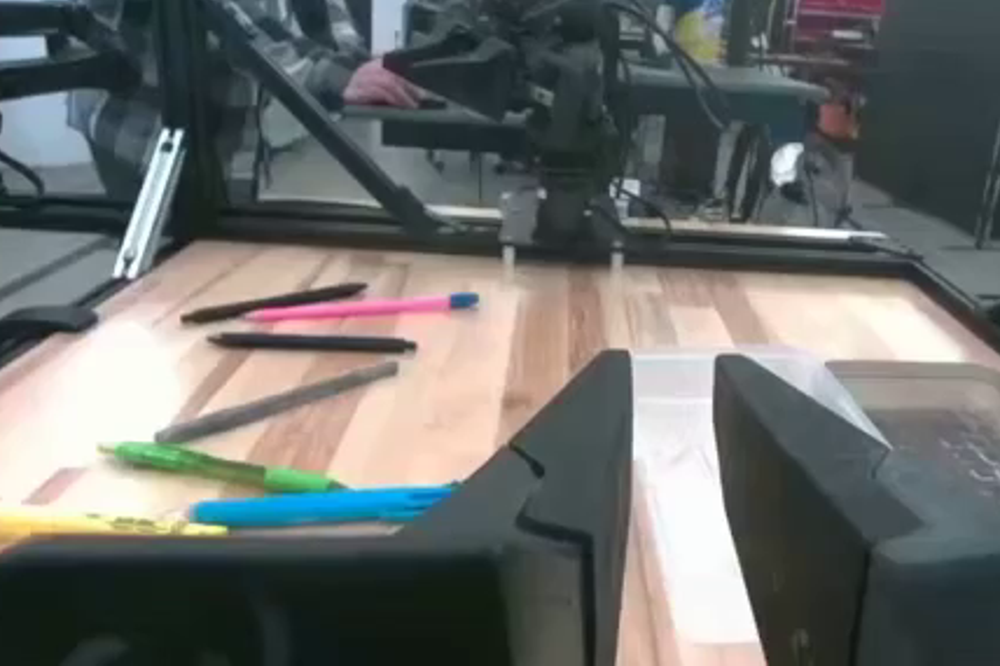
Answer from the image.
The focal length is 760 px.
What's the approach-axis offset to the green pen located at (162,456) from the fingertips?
0.236 m in the pointing direction.
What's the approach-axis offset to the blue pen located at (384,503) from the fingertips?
0.208 m in the pointing direction.
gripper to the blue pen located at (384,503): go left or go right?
left
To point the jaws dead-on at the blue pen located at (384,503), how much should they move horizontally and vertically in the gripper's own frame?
The in-plane displacement from the gripper axis to the blue pen located at (384,503) amounts to 0.116 m to the left and 0.191 m down.
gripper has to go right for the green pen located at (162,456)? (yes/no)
no
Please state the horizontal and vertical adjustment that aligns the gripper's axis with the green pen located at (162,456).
It's 0.241 m to the left and 0.185 m down in the gripper's frame.
